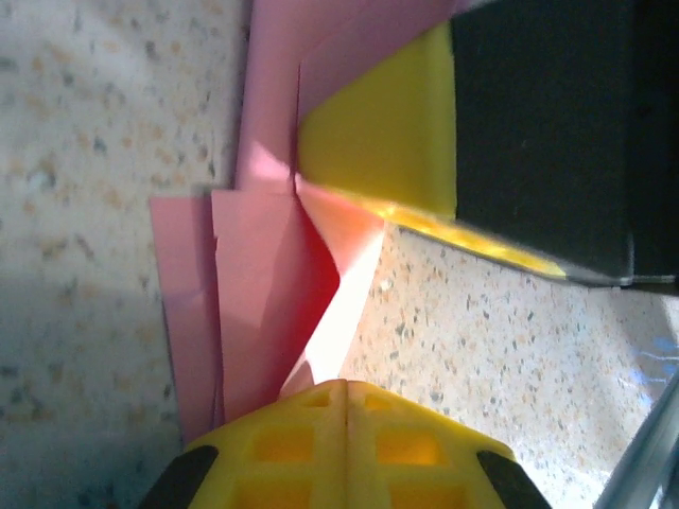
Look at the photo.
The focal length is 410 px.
Estimate the camera's range to the paper plane at (254,308). Use a full sentence. Answer: Along the camera's viewing axis, the paper plane at (254,308) is 3.5 in out.
From this vantage point, how far off is pixel (480,437)? Tell me briefly. Answer: The photo places pixel (480,437) at a depth of 2.7 in.
I'd like the distance from the camera to pixel (148,413). Use a full sentence. Answer: From where the picture was taken, pixel (148,413) is about 2.9 in away.
Range to pixel (76,217)? Tell me briefly. Answer: Along the camera's viewing axis, pixel (76,217) is 2.7 in out.
Given pixel (543,331) and pixel (551,264), return the one closer to the camera. Use a full sentence. Answer: Between pixel (551,264) and pixel (543,331), the nearer to the camera turns out to be pixel (551,264).
what's the real distance pixel (480,437) to the paper plane at (254,308)
Use a full sentence. Answer: The Euclidean distance from pixel (480,437) to the paper plane at (254,308) measures 2.0 in.
